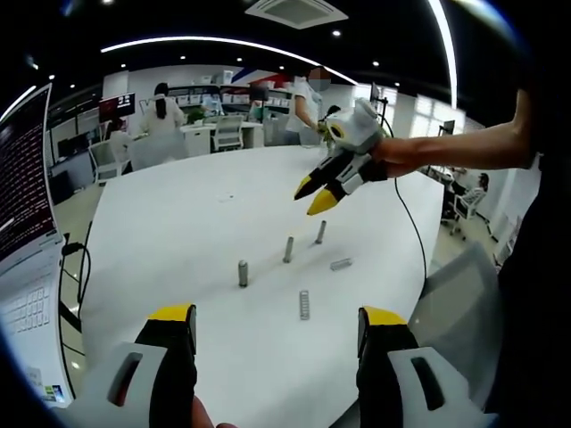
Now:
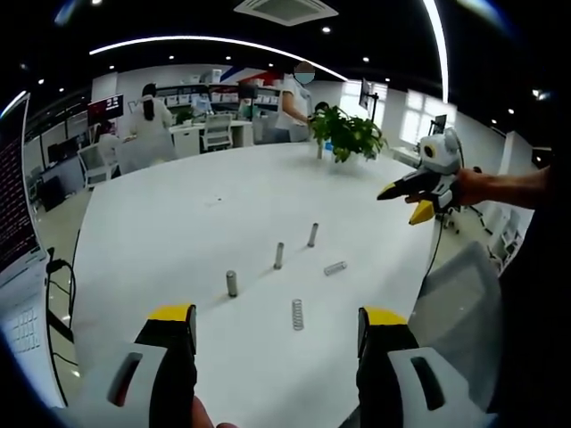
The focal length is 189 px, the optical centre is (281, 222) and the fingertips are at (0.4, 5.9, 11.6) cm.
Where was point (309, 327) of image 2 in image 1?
[315, 317]
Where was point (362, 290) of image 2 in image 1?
[366, 286]
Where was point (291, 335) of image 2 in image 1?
[297, 326]
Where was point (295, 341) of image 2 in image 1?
[301, 332]
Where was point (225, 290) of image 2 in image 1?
[236, 280]
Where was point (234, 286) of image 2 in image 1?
[245, 276]
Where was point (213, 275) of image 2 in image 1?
[224, 266]
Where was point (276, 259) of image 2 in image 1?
[285, 252]
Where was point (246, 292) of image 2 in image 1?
[256, 283]
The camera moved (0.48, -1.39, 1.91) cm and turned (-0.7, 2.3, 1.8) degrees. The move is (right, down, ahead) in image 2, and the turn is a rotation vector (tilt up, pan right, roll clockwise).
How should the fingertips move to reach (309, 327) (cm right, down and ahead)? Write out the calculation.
In image 1: (315, 317)
Lens distortion: too large to triangulate
Estimated depth ≈ 25.7 cm
Right of the camera ≈ 4.4 cm
Down from the camera ≈ 16.1 cm
Offset = (right, down, depth) − fingertips = (4.4, 16.1, 25.7) − (0.4, 5.9, 11.6) = (4.0, 10.2, 14.1) cm
Would the fingertips close on that exact spot? no
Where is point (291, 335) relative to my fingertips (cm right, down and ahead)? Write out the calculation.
In image 1: (297, 326)
Lens distortion: too large to triangulate
Estimated depth ≈ 24.3 cm
Right of the camera ≈ 1.5 cm
Down from the camera ≈ 16.7 cm
Offset = (right, down, depth) − fingertips = (1.5, 16.7, 24.3) − (0.4, 5.9, 11.6) = (1.1, 10.8, 12.7) cm
Would the fingertips close on that exact spot? no
